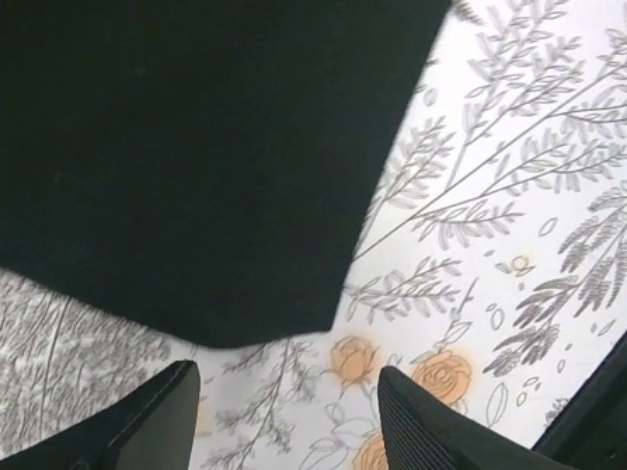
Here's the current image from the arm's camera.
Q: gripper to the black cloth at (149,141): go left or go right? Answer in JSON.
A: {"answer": "left"}
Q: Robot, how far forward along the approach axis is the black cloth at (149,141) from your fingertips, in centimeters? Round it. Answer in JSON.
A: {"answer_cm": 7}
